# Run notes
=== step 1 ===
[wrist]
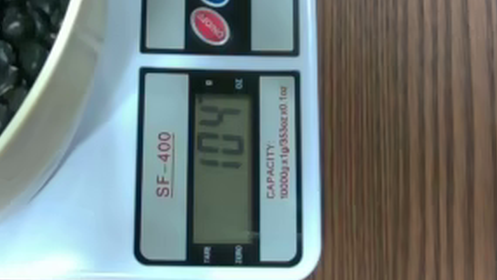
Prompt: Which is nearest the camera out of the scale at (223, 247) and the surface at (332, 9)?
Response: scale at (223, 247)

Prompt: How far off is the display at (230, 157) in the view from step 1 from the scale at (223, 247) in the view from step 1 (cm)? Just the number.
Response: 3.1

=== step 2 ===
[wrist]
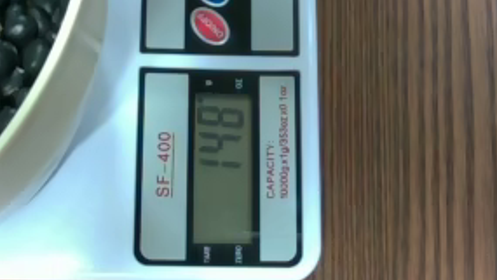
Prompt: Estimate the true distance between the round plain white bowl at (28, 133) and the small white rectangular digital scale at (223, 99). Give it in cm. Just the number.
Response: 9.2

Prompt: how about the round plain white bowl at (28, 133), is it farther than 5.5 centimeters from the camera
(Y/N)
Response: Y

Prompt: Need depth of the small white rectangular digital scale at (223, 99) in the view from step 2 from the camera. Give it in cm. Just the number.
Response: 19.8

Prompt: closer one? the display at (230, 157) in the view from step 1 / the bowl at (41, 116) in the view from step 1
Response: bowl

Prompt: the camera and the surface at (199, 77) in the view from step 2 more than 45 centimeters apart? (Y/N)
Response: N

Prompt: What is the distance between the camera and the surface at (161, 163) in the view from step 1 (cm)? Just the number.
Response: 19.1

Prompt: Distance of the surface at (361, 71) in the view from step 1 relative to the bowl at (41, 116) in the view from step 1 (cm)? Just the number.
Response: 13.6

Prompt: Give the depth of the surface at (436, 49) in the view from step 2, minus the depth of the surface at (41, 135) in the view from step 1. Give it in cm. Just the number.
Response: 10.0

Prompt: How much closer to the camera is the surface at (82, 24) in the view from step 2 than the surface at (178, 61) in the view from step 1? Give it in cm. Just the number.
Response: 7.9

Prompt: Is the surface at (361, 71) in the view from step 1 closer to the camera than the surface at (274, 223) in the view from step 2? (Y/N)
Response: N

